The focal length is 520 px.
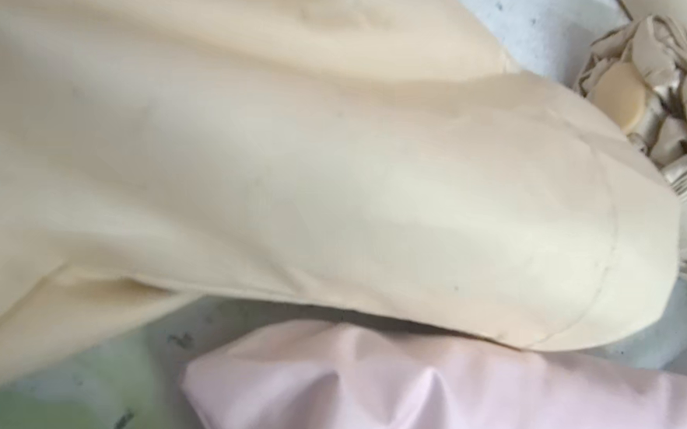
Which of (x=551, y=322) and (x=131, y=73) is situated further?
(x=551, y=322)

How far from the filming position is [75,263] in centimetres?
6.6

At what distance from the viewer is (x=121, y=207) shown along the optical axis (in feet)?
0.21

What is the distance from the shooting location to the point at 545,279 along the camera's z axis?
0.10 metres

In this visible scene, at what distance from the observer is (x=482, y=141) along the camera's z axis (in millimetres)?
90

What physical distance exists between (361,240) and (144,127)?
0.105 feet

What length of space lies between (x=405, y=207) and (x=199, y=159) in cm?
3.0

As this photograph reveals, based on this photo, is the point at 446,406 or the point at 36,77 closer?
the point at 36,77

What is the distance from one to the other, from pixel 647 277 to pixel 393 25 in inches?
3.05

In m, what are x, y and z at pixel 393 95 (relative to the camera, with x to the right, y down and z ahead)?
(0.008, -0.016, 0.083)

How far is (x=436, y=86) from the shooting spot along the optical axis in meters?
0.09

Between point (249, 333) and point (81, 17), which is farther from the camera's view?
point (249, 333)

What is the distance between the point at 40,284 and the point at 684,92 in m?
0.17

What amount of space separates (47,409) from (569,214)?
95 mm

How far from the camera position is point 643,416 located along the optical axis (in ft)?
0.38

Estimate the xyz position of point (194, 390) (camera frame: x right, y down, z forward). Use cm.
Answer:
(-2.5, 2.8, 8.5)

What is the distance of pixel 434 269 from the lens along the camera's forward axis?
84mm

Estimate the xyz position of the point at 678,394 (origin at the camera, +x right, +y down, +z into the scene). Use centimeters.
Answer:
(8.7, 4.4, 12.9)

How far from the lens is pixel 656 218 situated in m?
0.12

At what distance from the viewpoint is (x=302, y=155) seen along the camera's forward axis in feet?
0.22
